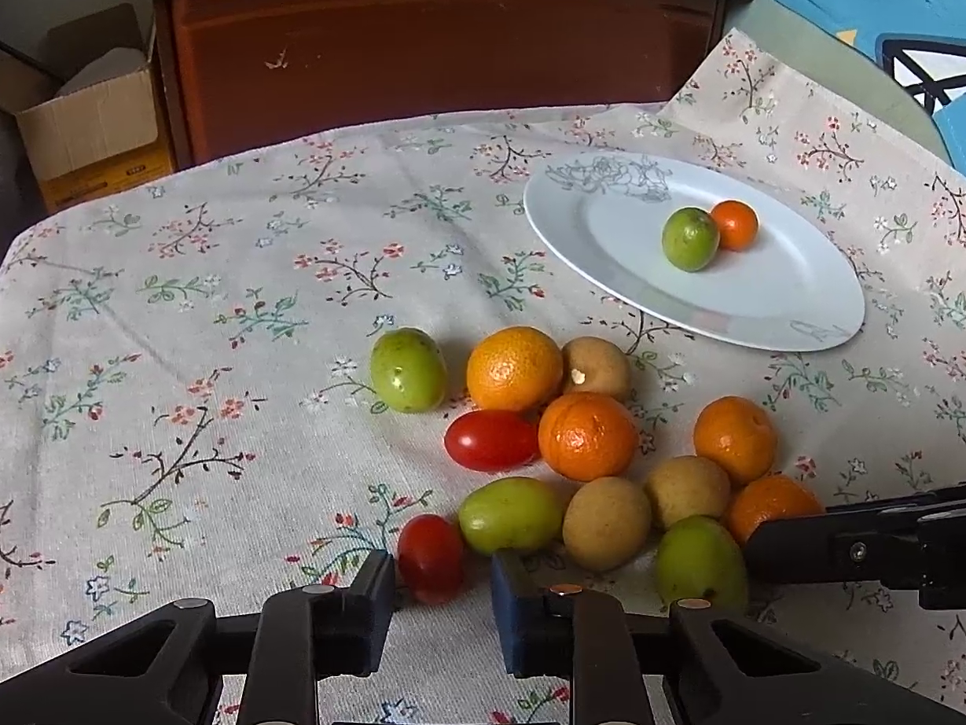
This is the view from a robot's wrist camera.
From the camera's view, to reach the orange @ (588,439), which way must the white plate @ (789,293) travel horizontally?
left

Taking the white plate @ (789,293) as the reference, is the orange @ (588,439) farther or closer from the camera's point of view?
closer

the spot where the tomato @ (487,439) is: what camera-relative move (left/right, up/down, forward/back) gets the green fruit @ (409,368) there?
right by 2.6cm, down by 2.4cm and back by 1.3cm

To land on the white plate @ (789,293), should the tomato @ (487,439) move up or down on screen?
up

